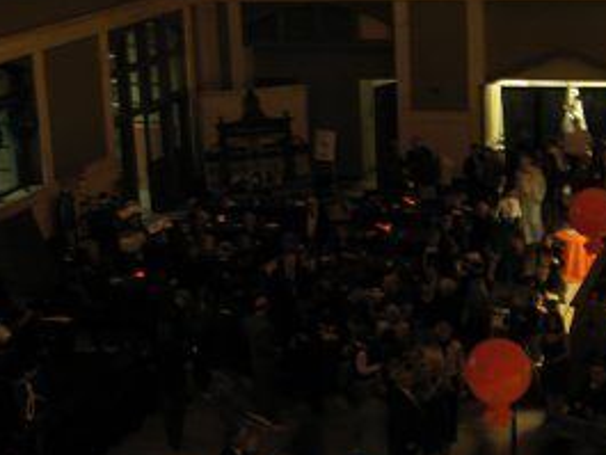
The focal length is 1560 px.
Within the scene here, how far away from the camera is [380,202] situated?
837 inches

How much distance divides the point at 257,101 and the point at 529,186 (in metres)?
5.89

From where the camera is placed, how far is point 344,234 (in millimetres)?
20462

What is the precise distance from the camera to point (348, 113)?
26.6m

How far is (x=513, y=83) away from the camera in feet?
83.5

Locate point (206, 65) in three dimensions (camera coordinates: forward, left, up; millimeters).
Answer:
(26343, 1621, 2744)

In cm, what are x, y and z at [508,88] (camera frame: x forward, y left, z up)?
(2559, -339, 230)

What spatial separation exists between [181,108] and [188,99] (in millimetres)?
239

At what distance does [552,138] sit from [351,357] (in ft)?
37.4

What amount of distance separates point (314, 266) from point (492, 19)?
28.6ft

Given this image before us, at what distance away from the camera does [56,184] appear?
849 inches

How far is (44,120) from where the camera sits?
21.2 meters

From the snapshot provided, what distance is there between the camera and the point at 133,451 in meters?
15.8

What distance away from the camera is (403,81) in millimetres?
25830

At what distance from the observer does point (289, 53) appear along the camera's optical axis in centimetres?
2667

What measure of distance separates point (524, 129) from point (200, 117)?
543 centimetres

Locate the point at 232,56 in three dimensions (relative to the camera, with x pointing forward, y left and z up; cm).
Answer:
(2654, 121, 292)

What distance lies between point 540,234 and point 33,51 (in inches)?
287
